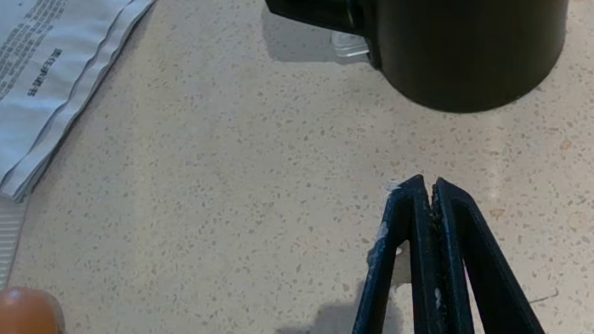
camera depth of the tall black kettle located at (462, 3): 28.6 cm.
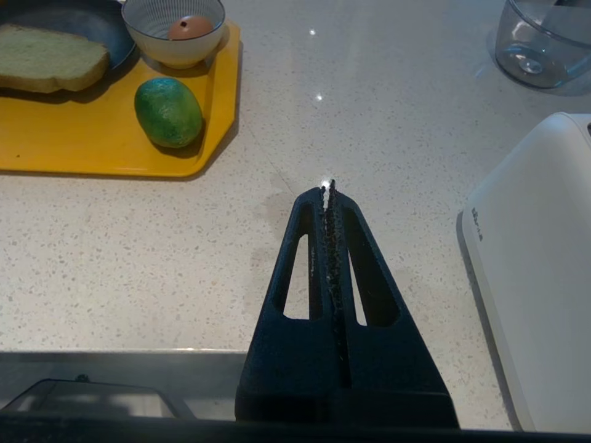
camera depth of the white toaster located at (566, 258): 25.9 cm.
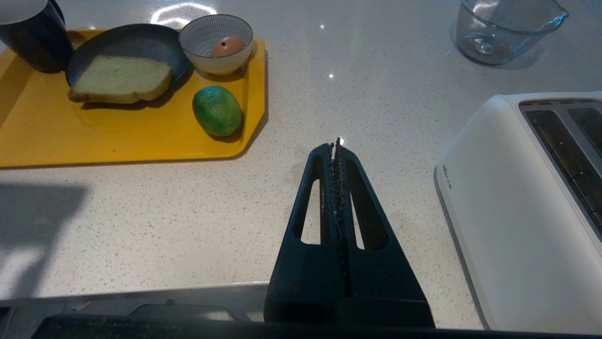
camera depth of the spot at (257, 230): 37.0 cm.
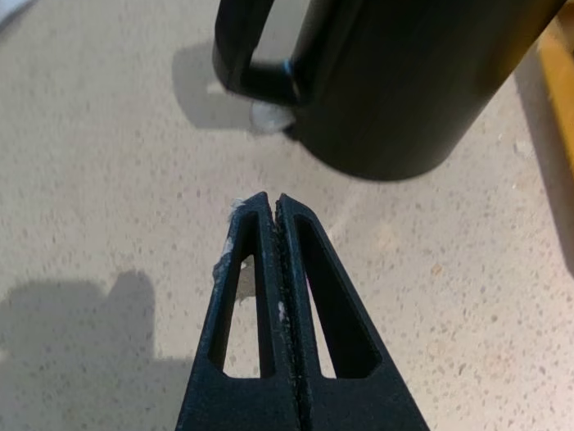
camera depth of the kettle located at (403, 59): 27.5 cm.
